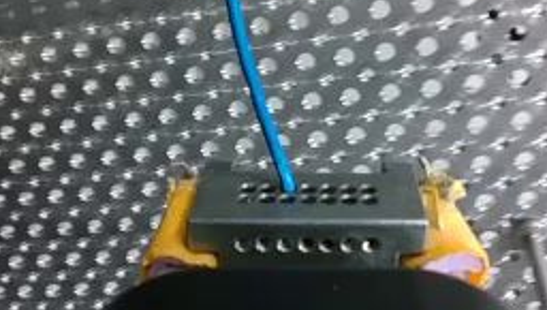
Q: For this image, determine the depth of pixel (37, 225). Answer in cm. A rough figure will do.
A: 39
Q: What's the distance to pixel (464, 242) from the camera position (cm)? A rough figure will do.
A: 11
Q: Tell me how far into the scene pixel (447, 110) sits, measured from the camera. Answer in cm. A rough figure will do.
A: 33
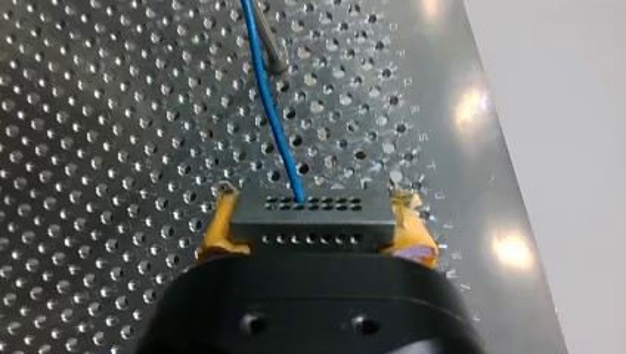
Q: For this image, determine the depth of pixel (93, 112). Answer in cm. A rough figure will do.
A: 33
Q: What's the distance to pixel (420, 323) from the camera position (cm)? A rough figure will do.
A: 7
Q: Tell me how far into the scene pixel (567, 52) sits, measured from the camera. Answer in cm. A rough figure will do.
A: 31
